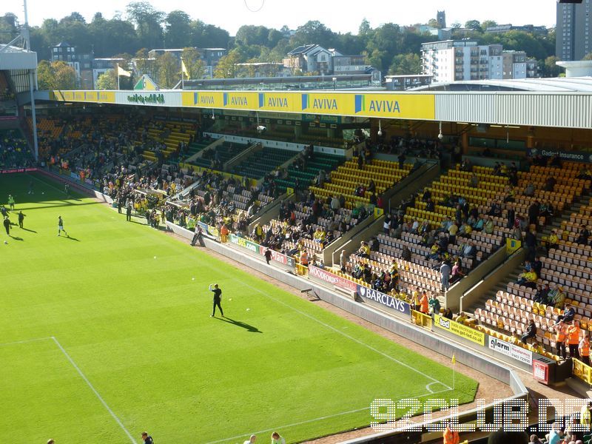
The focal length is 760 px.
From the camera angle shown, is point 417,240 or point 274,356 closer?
point 274,356

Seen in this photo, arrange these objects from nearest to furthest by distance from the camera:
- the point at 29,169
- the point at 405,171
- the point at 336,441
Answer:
the point at 336,441 < the point at 405,171 < the point at 29,169

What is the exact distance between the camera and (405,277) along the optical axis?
89.1 feet

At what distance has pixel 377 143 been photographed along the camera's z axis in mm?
37844

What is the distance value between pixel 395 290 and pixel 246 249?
10.3 m

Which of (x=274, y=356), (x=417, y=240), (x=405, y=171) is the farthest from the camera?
(x=405, y=171)

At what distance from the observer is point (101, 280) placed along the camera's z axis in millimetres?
30812

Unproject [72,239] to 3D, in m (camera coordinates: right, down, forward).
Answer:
(-11.51, 0.89, 38.88)

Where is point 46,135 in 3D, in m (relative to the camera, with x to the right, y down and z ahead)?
(-22.45, -7.82, 67.94)

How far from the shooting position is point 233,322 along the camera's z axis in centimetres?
2520

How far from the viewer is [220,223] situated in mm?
38438

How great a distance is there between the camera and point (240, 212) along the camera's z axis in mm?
39000

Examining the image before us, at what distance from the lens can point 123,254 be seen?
3553 cm

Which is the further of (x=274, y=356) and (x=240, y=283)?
(x=240, y=283)

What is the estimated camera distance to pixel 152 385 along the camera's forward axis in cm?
2000

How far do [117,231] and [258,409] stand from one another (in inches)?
957

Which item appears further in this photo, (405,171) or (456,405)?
(405,171)

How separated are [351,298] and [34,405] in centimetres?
1207

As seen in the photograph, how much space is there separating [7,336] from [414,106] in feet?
51.1

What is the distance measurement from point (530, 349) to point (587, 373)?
78.8 inches

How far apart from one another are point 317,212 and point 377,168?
3797mm

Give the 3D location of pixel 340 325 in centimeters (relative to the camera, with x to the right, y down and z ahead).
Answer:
(144, 339, 2480)

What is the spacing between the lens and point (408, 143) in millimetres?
35688
